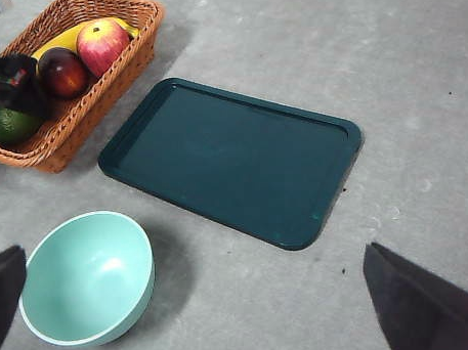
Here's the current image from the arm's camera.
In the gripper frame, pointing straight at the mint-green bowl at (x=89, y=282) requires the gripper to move down.
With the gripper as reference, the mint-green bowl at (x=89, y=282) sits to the left.
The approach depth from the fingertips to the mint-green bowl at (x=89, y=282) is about 26.3 centimetres.
